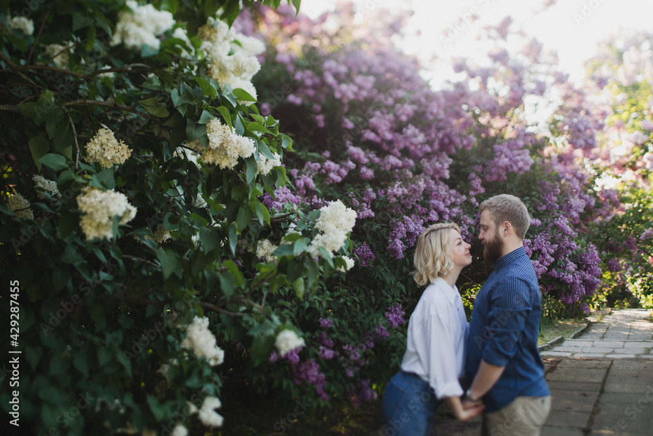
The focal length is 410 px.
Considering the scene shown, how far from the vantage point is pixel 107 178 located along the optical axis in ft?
5.18

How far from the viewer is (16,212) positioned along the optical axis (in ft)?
6.81

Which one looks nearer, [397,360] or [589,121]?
[397,360]

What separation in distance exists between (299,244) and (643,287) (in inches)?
202

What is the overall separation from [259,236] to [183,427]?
97cm

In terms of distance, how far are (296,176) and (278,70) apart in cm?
212

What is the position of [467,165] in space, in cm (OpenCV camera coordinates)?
(148, -55, 432)

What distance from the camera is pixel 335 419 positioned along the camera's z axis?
2799mm

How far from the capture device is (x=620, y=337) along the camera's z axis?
509cm

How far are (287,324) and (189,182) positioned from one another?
1.10m

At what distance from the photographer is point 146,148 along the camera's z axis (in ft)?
7.80

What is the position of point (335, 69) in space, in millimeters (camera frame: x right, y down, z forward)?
(110, -1720, 4762)

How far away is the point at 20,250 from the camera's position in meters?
2.29

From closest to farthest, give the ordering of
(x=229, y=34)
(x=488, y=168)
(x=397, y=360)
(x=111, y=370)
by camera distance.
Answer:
(x=111, y=370)
(x=229, y=34)
(x=397, y=360)
(x=488, y=168)

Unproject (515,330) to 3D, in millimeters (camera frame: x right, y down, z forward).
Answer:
(760, 452, 1650)

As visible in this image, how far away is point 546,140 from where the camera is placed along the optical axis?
466 centimetres

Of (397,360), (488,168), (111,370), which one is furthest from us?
(488,168)

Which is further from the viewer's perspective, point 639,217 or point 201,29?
point 639,217

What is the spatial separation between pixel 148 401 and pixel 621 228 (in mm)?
5182

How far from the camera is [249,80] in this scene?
227 cm

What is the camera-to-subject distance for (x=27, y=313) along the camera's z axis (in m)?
1.79

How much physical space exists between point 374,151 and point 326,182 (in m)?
0.82

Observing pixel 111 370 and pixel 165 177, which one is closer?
pixel 111 370
